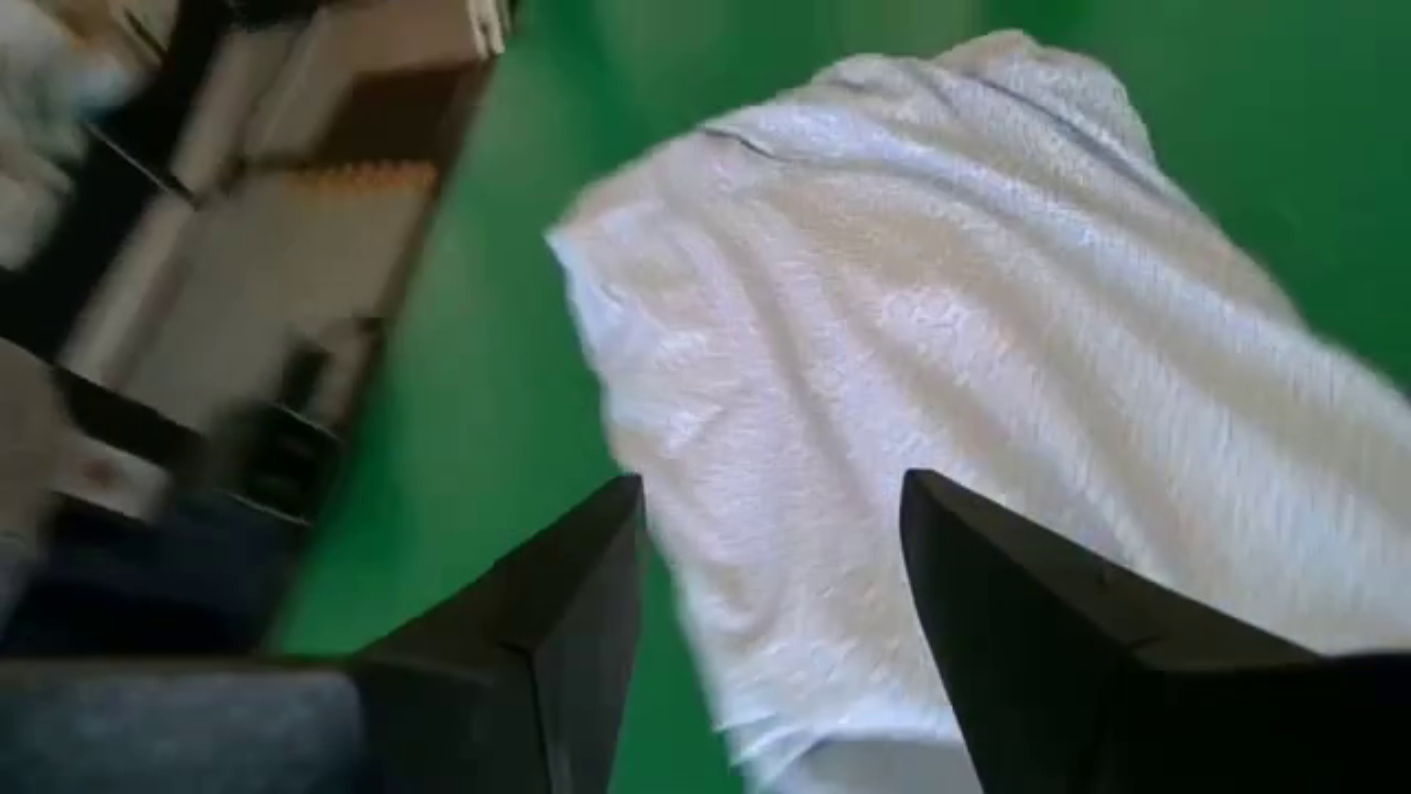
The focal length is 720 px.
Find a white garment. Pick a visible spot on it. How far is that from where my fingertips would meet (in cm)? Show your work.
Where the fingertips would meet: pixel (776, 521), depth ≈ 10.9 cm
White garment: pixel (905, 276), depth ≈ 28.1 cm
Ahead = object depth − fingertip depth = 28.1 − 10.9 = 17.2 cm
Right of the fingertips ≈ 6.7 cm
Down from the fingertips ≈ -6.7 cm
Distance = √(ahead² + right² + down²) = √(17.2² + 6.7² + (-6.7)²) = 19.6 cm
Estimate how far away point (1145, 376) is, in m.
0.24
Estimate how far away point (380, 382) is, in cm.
35.3
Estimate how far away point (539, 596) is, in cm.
6.8
